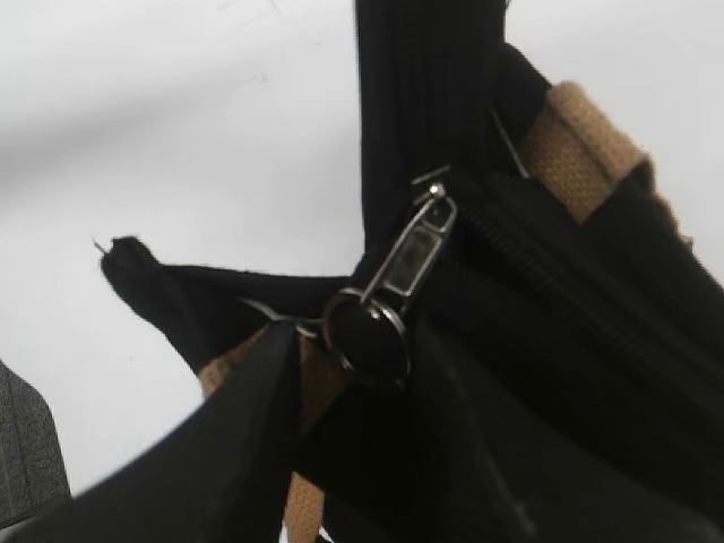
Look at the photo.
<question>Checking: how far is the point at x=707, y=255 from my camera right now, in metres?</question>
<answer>0.309</answer>
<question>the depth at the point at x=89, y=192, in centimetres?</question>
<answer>40.7</answer>
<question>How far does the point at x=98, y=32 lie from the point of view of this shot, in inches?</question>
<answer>18.5</answer>
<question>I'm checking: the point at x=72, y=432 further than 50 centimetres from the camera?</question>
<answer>No.</answer>
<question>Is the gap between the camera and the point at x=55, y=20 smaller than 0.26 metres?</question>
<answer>No.</answer>
